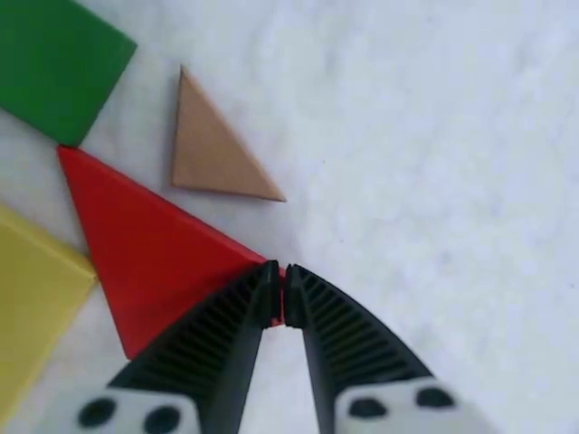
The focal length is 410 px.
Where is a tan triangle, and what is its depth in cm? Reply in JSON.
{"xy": [213, 149], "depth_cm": 12.1}
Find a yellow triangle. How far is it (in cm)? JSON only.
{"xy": [32, 299], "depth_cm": 12.4}
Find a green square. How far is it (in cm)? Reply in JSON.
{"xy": [59, 63], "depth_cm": 11.2}
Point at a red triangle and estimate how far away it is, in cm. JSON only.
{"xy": [155, 245], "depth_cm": 12.2}
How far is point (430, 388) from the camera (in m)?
0.078
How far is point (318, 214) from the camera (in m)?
0.134
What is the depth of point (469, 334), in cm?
14.5
